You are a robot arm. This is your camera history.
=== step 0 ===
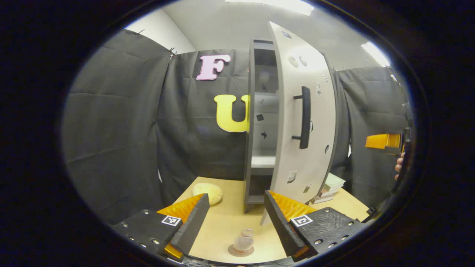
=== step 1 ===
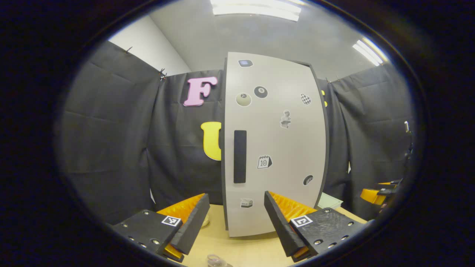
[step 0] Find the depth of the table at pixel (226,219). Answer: 0.459 metres
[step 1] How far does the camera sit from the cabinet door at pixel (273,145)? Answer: 0.355 metres
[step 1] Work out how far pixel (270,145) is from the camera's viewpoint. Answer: 0.355 metres
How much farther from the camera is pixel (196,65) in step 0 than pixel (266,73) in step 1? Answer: 0.475 metres
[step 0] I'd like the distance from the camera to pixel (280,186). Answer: 0.241 metres
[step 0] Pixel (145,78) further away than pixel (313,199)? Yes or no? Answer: Yes
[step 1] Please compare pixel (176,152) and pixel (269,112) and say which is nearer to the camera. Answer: Pixel (269,112)
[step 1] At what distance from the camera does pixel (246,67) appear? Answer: 0.384 metres
